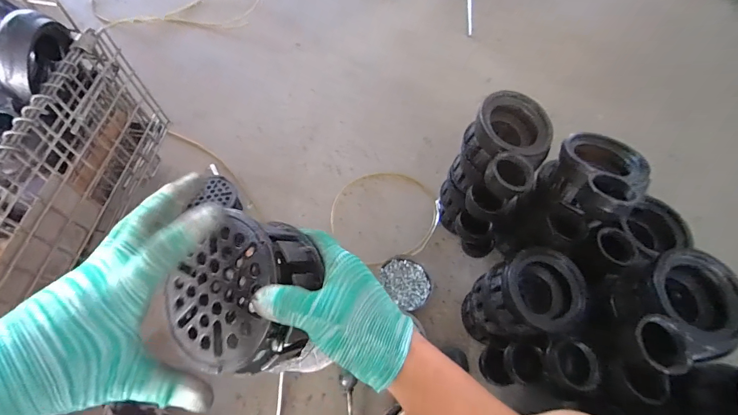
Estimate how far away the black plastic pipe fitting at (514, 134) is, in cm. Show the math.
Opposite edges: (537, 103), (468, 184)
Physical span ≈ 20.7 cm
Span in pixels = √((537 − 468)² + (184 − 103)²) = 106 px
Focal length ≈ 350 px
Depth = focal length × physical span / span in pixels = 350 × 20.7 / 106 = 68.3 cm
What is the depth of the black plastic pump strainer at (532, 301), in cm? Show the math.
Opposite edges: (463, 301), (588, 301)
Physical span ≈ 25.6 cm
Span in pixels = 588 − 463 = 125 px
Depth = focal length × physical span / span in pixels = 350 × 25.6 / 125 = 71.7 cm
